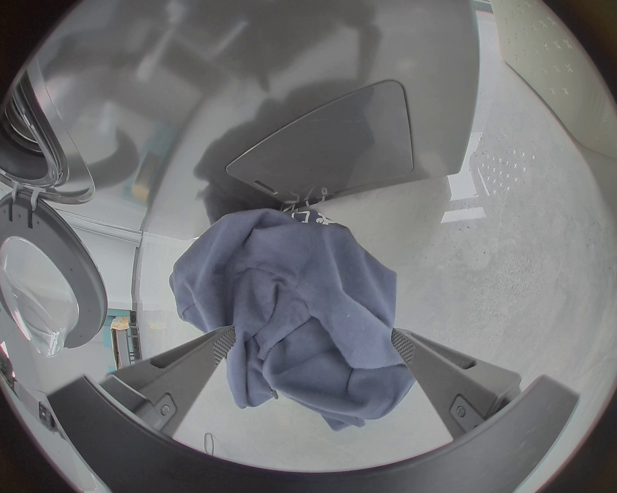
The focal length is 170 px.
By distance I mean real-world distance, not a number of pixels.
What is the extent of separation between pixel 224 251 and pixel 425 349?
0.159 metres

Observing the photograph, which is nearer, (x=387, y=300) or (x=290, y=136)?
(x=290, y=136)

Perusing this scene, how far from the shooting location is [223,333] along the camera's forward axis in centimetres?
8.5

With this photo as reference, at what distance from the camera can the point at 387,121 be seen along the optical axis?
0.234ft

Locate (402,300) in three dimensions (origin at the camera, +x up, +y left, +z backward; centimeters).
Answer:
(-5.0, -8.6, -13.8)

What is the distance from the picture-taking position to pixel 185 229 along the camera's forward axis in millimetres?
296

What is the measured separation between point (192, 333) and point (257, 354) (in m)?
0.359

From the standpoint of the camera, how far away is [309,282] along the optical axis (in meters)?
0.136

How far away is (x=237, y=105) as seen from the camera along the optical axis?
6.4 centimetres

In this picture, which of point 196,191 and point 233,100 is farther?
point 196,191

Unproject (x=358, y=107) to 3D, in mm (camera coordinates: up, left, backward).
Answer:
(68, -24, -66)

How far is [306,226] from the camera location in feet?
0.443

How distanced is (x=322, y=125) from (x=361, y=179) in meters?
0.063

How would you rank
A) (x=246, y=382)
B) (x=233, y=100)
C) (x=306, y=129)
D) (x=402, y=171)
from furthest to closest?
(x=246, y=382)
(x=402, y=171)
(x=306, y=129)
(x=233, y=100)

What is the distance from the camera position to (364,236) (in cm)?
16.9

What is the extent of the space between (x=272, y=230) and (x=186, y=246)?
46.9cm

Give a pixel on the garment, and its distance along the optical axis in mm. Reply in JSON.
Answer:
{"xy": [302, 288], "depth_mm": 141}

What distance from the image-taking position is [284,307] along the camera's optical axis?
0.156 metres
